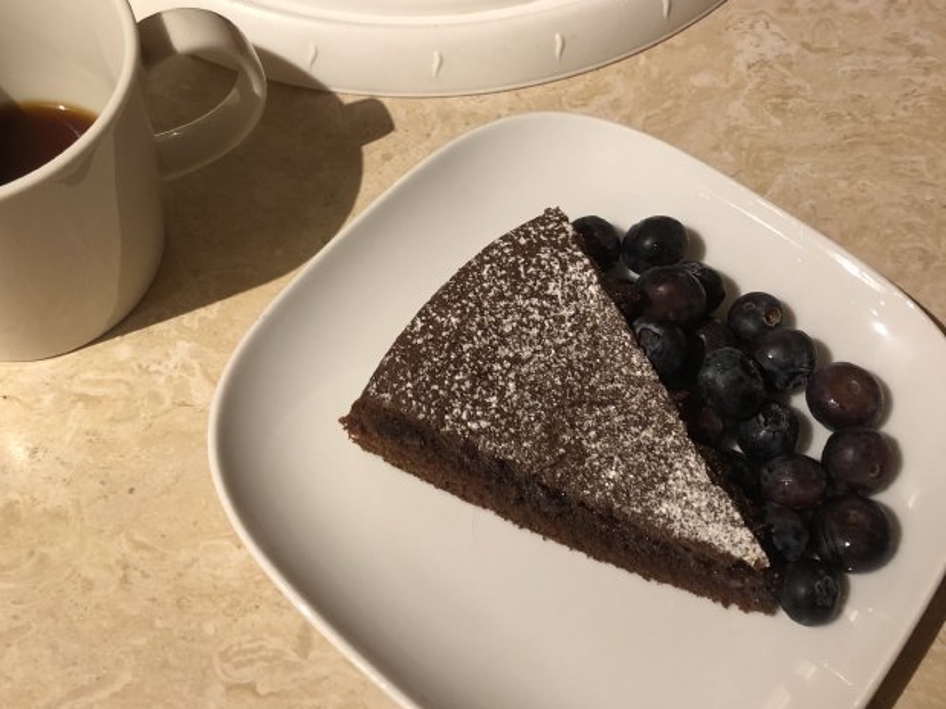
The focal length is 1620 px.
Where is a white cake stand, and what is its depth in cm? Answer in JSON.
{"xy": [395, 3], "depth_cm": 54.0}
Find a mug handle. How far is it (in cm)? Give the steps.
Pixel: (222, 115)
Edges: (196, 9), (213, 161)
Size in pixels = √((213 − 196)² + (161 − 9)²) = 153 px
Real size ≈ 4.5 cm
Distance from the camera = focal length × real size / size in pixels = 1620 × 4.5 / 153 = 47.6 cm
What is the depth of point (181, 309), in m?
0.504
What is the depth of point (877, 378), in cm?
46.7
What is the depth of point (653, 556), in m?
0.446
